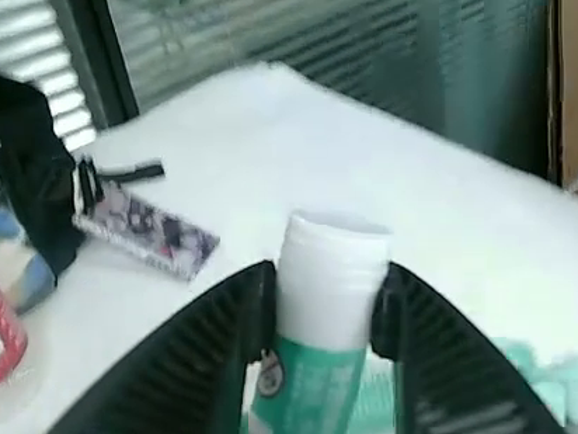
From the viewpoint of this photo, point (131, 73) is 70.1 cm away.
In camera coordinates, point (176, 393) has a depth of 9.8 cm.
Of point (575, 148) and point (424, 232), the lower depth value goes to point (424, 232).
Point (449, 188) has a depth from the camera of 55.9 cm.
Measured from the camera, point (501, 61) is 112.4 cm away.
